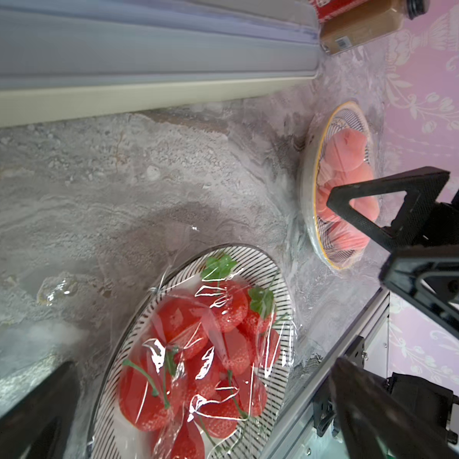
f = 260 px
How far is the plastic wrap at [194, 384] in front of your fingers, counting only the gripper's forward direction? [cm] 5.0
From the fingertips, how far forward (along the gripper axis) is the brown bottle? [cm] 29.7
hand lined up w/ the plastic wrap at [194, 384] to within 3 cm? No
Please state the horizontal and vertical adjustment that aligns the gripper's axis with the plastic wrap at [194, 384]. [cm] left 0.8, down 8.5
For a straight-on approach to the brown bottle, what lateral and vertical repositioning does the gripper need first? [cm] right 19.1, up 15.1
